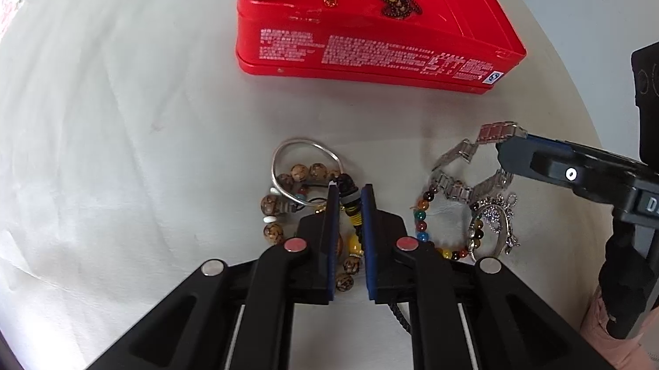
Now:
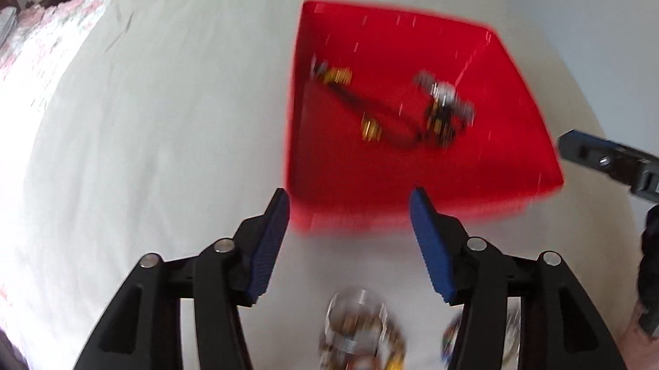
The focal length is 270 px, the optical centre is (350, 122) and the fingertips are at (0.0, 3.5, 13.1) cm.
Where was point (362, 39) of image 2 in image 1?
out of view
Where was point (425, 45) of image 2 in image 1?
out of view
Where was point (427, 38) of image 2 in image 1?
out of view
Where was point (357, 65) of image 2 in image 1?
out of view
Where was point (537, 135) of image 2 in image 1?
[494, 16]
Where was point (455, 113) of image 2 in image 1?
out of view
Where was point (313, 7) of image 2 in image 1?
out of view
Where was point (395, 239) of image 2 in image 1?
[348, 88]
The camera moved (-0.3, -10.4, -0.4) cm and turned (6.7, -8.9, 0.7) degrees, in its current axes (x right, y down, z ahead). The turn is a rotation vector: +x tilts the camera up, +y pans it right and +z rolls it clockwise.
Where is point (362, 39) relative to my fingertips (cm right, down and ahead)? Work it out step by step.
Match in image 1: out of view, so can't triangulate
Depth by eye ≈ 31.9 cm
Right of the camera ≈ 1.5 cm
Down from the camera ≈ -10.3 cm
From the fingertips = (right, down, depth) - fingertips = (1.5, -10.3, 31.9) - (0.0, 3.5, 13.1) = (1.5, -13.8, 18.8) cm
If I closed now, would that point be between the fingertips? no
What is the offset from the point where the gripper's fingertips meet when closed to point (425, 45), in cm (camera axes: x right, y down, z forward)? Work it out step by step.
Match in image 1: out of view, so can't triangulate
Depth by eye ≈ 33.3 cm
Right of the camera ≈ 9.8 cm
Down from the camera ≈ -10.1 cm
From the fingertips = (right, down, depth) - fingertips = (9.8, -10.1, 33.3) - (0.0, 3.5, 13.1) = (9.8, -13.6, 20.2) cm
If I closed now, would that point be between the fingertips? no
